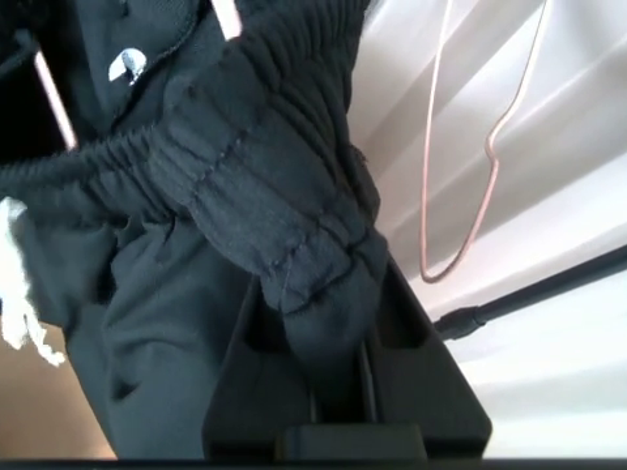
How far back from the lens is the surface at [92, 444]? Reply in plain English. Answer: The range from the camera to the surface at [92, 444] is 933 mm.
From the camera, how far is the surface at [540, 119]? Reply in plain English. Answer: From the lens, the surface at [540, 119] is about 565 mm away.
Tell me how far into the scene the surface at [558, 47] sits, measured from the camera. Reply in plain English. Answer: The camera sees the surface at [558, 47] at a depth of 506 mm.
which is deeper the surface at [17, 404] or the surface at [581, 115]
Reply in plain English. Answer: Of the surface at [17, 404] and the surface at [581, 115], the more distant from the viewpoint is the surface at [17, 404].
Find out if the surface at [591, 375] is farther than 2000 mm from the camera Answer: Nope.
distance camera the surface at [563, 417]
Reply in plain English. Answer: The distance from the camera to the surface at [563, 417] is 859 mm.
